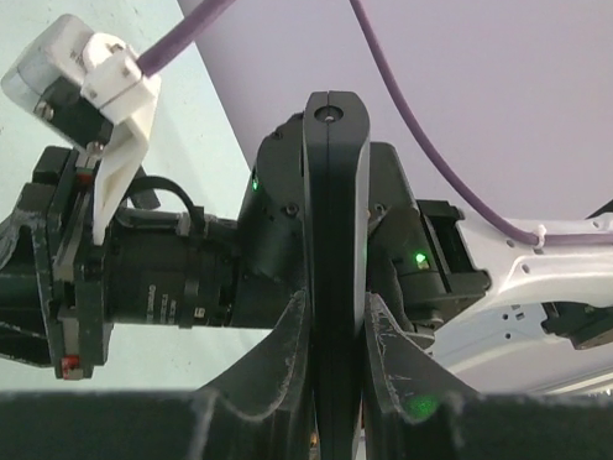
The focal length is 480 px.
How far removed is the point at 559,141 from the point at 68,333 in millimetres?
764

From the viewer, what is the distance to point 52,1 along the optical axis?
18.48 inches

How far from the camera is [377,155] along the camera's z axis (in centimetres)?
20.4

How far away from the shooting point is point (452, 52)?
0.768 metres

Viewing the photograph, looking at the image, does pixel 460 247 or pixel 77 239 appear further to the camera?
pixel 460 247

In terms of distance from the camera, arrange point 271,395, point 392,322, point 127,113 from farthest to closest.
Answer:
point 127,113 > point 392,322 > point 271,395

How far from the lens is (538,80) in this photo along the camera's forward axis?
0.744 m

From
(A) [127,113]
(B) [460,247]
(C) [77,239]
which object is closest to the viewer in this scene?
(A) [127,113]

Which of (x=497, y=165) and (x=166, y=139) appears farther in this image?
(x=497, y=165)

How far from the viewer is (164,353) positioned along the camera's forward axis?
0.433m

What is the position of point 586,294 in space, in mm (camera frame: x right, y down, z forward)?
(204, 47, 335)

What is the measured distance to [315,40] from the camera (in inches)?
32.20

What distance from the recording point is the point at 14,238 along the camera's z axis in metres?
0.203

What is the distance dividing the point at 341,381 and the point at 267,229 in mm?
89

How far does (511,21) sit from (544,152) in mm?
217

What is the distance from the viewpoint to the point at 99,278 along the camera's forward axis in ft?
0.658

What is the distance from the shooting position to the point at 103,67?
16.2 cm

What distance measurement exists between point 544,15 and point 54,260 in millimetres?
791

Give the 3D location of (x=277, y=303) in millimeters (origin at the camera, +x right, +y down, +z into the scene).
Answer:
(-14, 36, 239)

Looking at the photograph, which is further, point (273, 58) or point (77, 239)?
point (273, 58)

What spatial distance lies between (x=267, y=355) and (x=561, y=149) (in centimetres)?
79.9

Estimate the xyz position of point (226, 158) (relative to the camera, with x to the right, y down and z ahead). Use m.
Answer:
(-0.118, -0.107, 0.737)

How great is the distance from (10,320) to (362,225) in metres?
0.209
